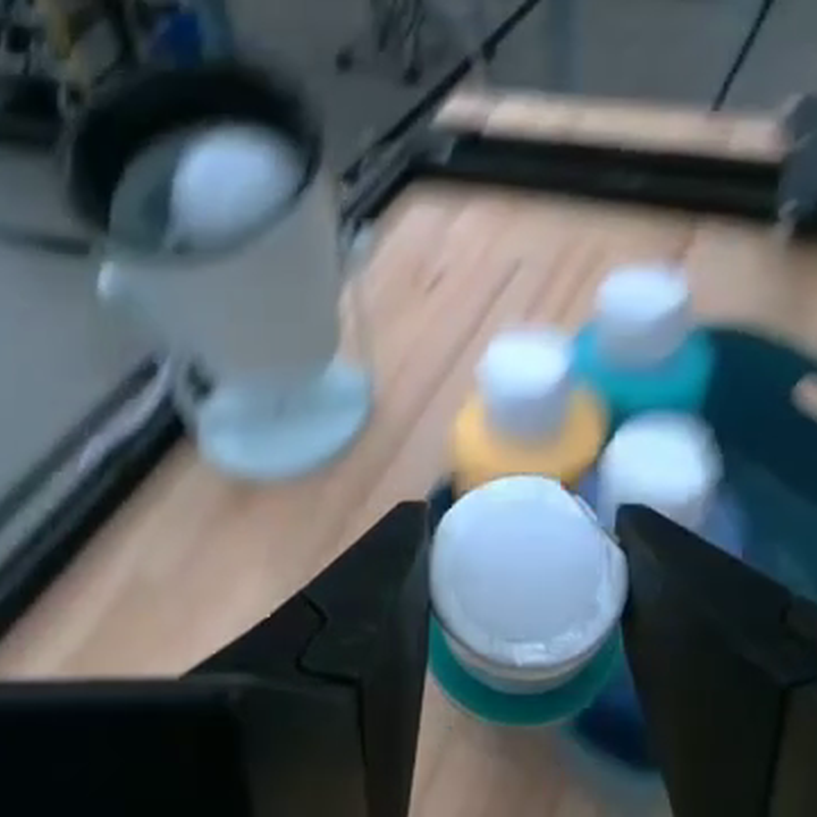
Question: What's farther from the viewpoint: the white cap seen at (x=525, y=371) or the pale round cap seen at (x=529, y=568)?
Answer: That would be the white cap.

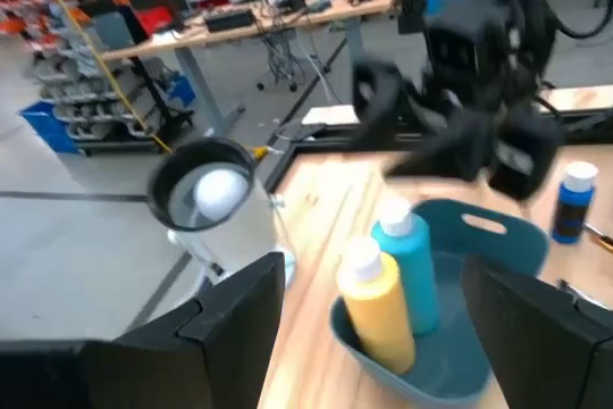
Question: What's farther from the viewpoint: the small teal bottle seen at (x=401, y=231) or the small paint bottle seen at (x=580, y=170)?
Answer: That would be the small paint bottle.

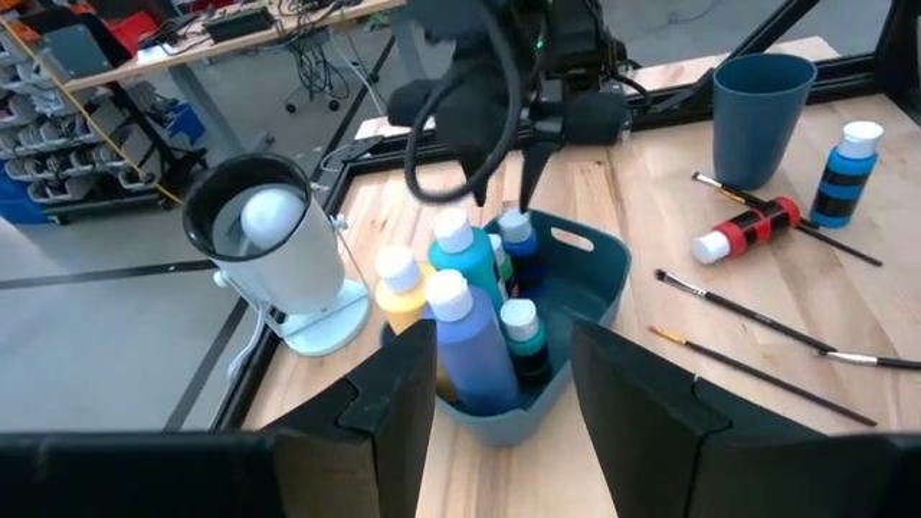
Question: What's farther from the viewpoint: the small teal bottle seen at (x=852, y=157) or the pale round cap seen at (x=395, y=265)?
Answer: That would be the small teal bottle.

